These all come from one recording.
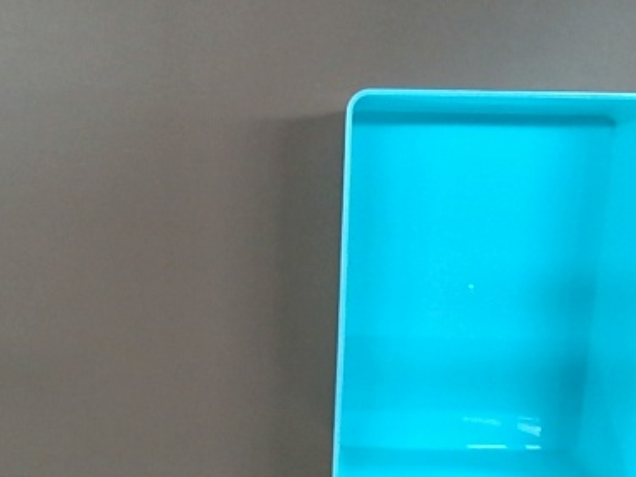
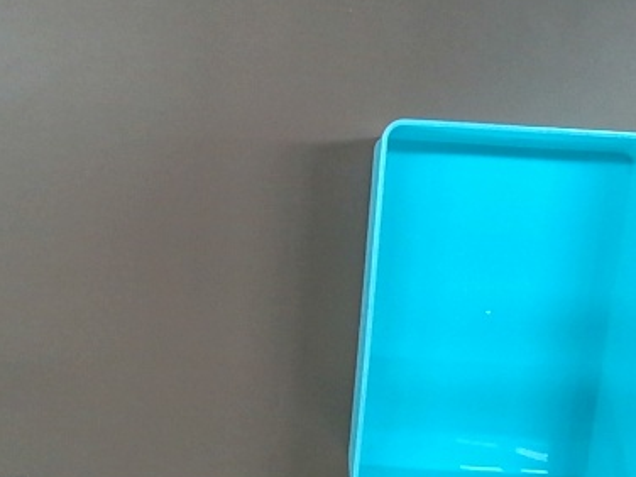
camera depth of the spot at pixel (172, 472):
23.3 inches
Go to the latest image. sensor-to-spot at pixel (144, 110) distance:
21.5 inches
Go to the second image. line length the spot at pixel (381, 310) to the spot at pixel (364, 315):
2.7 inches
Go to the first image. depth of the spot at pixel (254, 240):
21.8 inches
